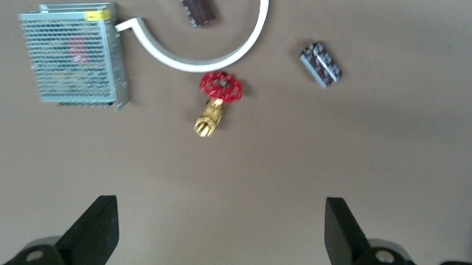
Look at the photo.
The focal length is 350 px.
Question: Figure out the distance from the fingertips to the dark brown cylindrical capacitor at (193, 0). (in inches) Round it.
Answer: Approx. 11 inches.

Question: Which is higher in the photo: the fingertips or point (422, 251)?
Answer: The fingertips.

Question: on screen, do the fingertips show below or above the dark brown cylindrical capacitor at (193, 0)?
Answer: Below.

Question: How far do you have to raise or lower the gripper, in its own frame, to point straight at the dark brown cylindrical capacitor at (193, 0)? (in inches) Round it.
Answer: 5 inches up.

